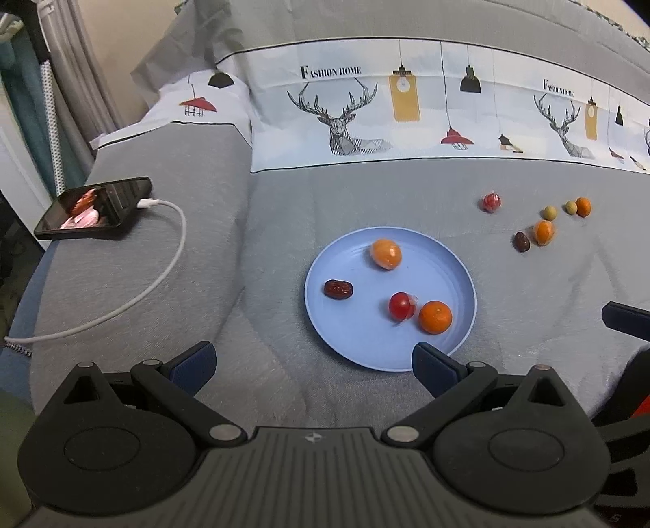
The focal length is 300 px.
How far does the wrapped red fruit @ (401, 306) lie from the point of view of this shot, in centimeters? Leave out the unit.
30.6
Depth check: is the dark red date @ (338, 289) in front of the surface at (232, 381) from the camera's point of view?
Nope
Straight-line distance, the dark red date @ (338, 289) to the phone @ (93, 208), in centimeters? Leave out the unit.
28.0
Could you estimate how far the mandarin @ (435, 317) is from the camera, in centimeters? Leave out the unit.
29.7
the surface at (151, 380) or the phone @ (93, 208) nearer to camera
surface at (151, 380)
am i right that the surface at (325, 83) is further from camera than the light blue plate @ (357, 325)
Yep
